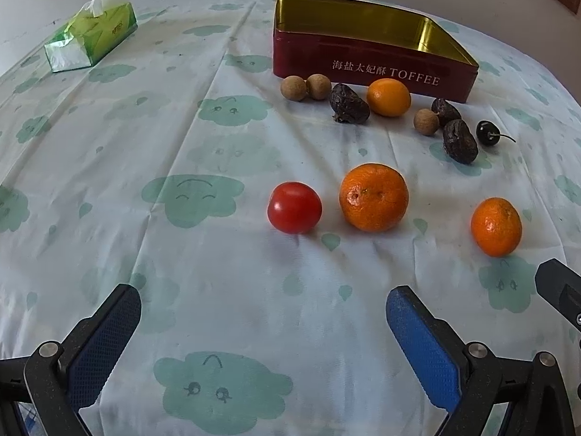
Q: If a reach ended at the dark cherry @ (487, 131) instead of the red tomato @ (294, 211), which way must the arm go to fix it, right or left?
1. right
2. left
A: 2. left
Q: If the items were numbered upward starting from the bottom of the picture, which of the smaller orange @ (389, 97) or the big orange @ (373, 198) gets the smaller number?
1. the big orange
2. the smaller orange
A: 1. the big orange
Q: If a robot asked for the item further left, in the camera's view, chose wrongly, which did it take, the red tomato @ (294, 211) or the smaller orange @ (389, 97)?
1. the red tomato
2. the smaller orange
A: 2. the smaller orange
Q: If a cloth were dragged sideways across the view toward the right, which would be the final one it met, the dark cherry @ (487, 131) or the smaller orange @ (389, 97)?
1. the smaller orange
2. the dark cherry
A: 2. the dark cherry
